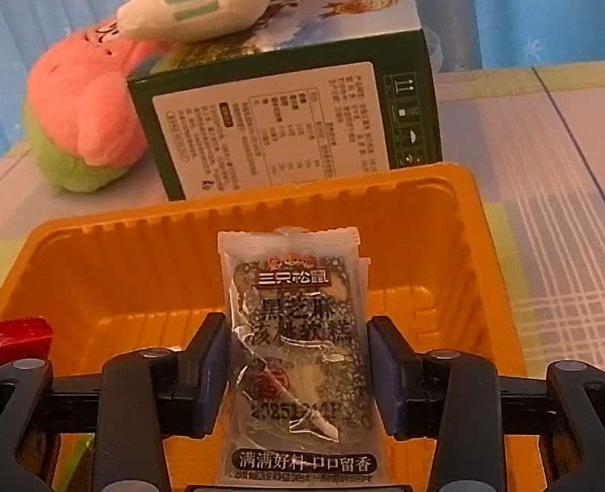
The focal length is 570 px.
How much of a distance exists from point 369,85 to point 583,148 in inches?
7.49

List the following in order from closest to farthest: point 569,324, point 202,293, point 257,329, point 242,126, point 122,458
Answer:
point 122,458 < point 257,329 < point 569,324 < point 202,293 < point 242,126

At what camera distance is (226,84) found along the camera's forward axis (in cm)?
36.3

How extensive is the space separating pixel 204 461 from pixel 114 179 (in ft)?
1.049

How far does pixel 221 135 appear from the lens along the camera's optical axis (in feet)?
1.268

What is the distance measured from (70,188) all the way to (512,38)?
0.527 m

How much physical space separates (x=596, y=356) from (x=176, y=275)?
0.803ft

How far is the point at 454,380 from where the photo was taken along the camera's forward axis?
3.58 inches

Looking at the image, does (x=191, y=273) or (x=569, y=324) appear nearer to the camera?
(x=569, y=324)

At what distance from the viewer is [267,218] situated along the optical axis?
0.319 meters

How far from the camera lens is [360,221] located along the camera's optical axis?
1.029 feet

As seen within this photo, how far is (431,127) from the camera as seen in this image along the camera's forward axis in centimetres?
36.3

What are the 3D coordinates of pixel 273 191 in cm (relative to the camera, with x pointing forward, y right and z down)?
(31.9, -1.6, -3.0)

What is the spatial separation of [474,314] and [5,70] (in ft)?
3.790

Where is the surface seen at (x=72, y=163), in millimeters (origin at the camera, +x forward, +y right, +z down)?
(479, -204, -70)

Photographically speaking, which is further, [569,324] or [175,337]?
[175,337]

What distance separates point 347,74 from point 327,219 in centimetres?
9.9

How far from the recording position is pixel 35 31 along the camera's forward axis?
93.5 cm

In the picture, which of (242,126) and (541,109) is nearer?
(242,126)

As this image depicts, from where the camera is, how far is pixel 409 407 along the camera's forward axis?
9.7 centimetres

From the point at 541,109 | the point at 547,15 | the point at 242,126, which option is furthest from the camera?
the point at 547,15

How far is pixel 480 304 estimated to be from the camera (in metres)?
0.232

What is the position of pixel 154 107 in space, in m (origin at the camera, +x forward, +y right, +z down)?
(0.381, -0.103, -0.095)
